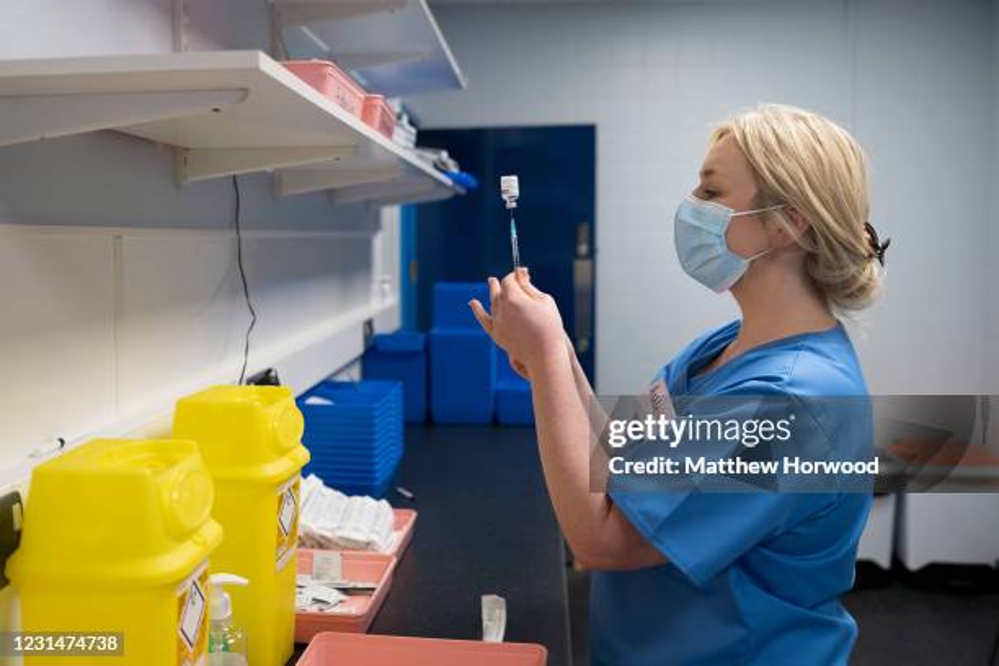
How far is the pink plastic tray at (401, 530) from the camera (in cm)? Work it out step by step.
Edges: (404, 508), (399, 558)
True size ~ 10.4 cm
Size in the image = sqrt((404 - 399)**2 + (558 - 508)**2) = 50 px
Focal length ~ 850 px
Depth = focal length * true size / size in the image = 850 * 10.4 / 50 = 176.8 cm
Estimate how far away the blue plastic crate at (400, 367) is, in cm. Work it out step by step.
Edges: (407, 330), (407, 423)
True size ~ 33.3 cm
Size in the image = 423 - 330 = 93 px
Depth = focal length * true size / size in the image = 850 * 33.3 / 93 = 304.4 cm
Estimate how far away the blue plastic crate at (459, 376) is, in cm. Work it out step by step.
Edges: (462, 328), (462, 424)
True size ~ 33.9 cm
Size in the image = 424 - 328 = 96 px
Depth = focal length * true size / size in the image = 850 * 33.9 / 96 = 300.2 cm
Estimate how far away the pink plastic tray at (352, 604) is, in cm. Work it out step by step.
Edges: (297, 565), (397, 565)
True size ~ 16.2 cm
Size in the image = 397 - 297 = 100 px
Depth = focal length * true size / size in the image = 850 * 16.2 / 100 = 137.7 cm
